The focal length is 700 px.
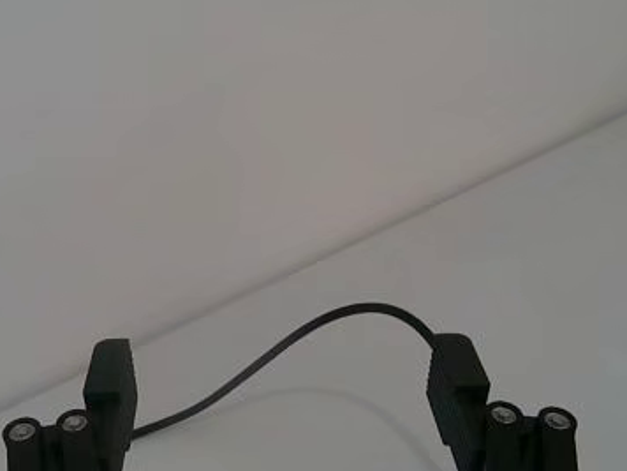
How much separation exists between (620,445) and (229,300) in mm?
259

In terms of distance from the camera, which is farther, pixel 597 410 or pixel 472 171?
pixel 472 171

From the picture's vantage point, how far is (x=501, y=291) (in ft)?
1.41

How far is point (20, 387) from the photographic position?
0.40 m

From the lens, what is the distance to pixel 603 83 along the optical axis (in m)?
0.66

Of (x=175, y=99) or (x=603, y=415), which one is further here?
(x=175, y=99)

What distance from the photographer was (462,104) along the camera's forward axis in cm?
54.4

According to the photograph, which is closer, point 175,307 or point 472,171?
point 175,307

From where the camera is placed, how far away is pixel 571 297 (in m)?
0.42

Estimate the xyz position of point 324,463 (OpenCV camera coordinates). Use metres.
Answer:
(0.005, 0.108, 0.322)

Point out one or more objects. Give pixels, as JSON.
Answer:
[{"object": "cable", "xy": [377, 307]}]

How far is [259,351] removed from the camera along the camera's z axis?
1.351ft

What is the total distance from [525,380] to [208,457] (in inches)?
6.45

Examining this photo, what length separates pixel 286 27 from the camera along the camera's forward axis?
43.0 cm

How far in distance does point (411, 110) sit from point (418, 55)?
0.04 meters

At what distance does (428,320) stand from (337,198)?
0.13m

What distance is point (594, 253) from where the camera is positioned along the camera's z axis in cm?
46.1

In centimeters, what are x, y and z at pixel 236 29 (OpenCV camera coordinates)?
(-4.5, -12.0, 41.2)
